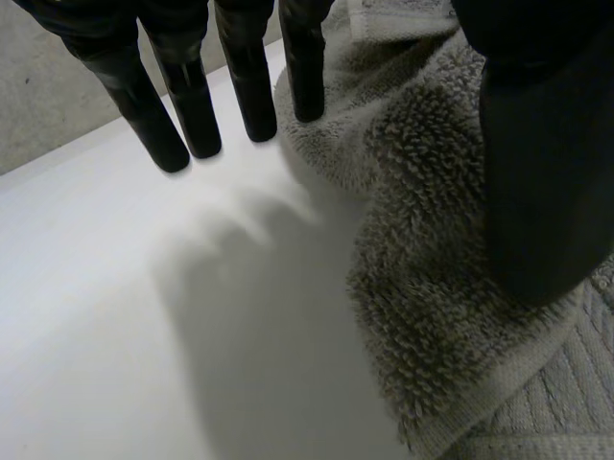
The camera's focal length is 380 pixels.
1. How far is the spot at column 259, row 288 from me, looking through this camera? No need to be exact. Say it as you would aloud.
Thirty-two centimetres.
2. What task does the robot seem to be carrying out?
It seems to be reaching for or handling a grey towel, perhaps to pick it up or fold it.
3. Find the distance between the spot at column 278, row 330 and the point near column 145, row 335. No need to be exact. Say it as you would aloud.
Twelve centimetres.
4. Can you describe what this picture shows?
Black robotic fingers and a thumb hang over a white surface, casting a shadow on it, with a fluffy grey towel beside them and a plain grey surface in the top left corner.
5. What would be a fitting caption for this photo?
A black robotic hand reaches over a grey towel on a smooth white surface.
